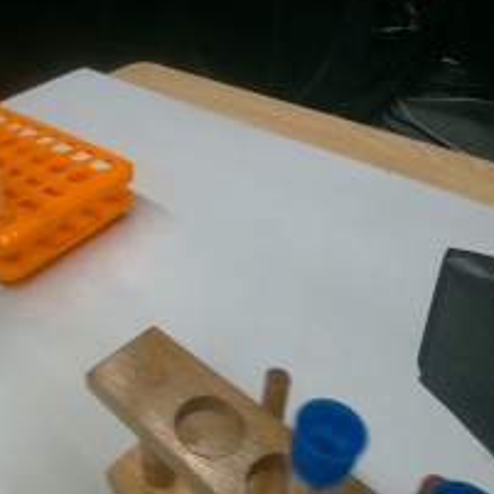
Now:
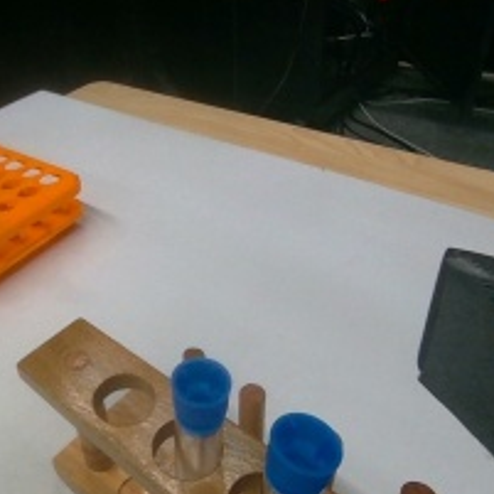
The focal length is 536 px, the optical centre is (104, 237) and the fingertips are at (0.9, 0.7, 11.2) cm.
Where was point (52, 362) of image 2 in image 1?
[125, 374]
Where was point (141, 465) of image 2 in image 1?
[218, 490]
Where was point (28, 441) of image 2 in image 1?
[77, 446]
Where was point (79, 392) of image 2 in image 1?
[158, 412]
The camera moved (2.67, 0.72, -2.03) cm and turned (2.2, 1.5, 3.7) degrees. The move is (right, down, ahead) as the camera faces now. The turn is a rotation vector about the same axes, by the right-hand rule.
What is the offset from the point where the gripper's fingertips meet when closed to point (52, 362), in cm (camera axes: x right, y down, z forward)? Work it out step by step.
In image 1: (125, 374)
Lens distortion: small
Without the rotation = (125, 374) rotated by (-2.2, -1.5, -3.7) degrees = (121, 395)
Disparity in x = 121 - 52 = 69 px
Pixels from centre = 121 - 104 = 17 px
Depth = (focal length * move right - pixels from centre * move ahead) / disparity = (536 * 2.67 - 17 * (-2.03)) / 69 = (1431.12 - (-34.51)) / 69 = 1465.63 / 69 = 21.2 cm
Right of the camera = (x - centre x) * depth / focal length = (52 - 104) * 21.2 / 536 = -2.1 cm
Down from the camera = (y - centre y) * depth / focal length = (362 - 237) * 21.2 / 536 = 4.9 cm
From the fingertips = (right, down, depth) - fingertips = (-2.1, 4.9, 21.2) - (0.9, 0.7, 11.2) = (-3.0, 4.2, 10.0) cm
Between the fingers? no
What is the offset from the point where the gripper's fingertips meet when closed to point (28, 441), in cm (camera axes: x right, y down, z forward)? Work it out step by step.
In image 1: (77, 446)
Lens distortion: small
Without the rotation = (77, 446) rotated by (-2.2, -1.5, -3.7) degrees = (77, 472)
Disparity in x = 77 - 28 = 49 px
Pixels from centre = 77 - 104 = -27 px
Depth = (focal length * move right - pixels from centre * move ahead) / disparity = (536 * 2.67 - (-27) * (-2.03)) / 49 = (1431.12 - 54.81) / 49 = 1376.31 / 49 = 28.1 cm
Right of the camera = (x - centre x) * depth / focal length = (28 - 104) * 28.1 / 536 = -4.0 cm
Down from the camera = (y - centre y) * depth / focal length = (441 - 237) * 28.1 / 536 = 10.7 cm
From the fingertips = (right, down, depth) - fingertips = (-4.0, 10.7, 28.1) - (0.9, 0.7, 11.2) = (-4.9, 10.0, 16.9) cm
Between the fingers? no
